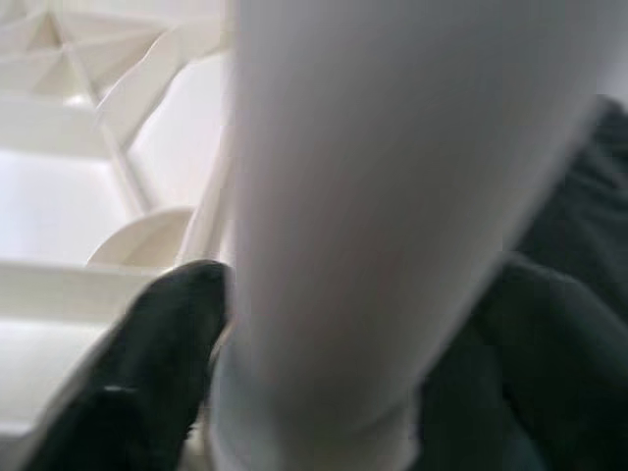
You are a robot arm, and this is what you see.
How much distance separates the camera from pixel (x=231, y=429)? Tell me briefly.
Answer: Its depth is about 8.0cm.
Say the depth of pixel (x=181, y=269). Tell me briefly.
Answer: Estimated at 8.3cm.
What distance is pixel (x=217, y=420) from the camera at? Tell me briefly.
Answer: It's about 8.1cm away.
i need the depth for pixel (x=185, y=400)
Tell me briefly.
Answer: Approximately 6.4cm.
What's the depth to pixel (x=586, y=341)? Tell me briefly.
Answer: It's 6.2cm away.
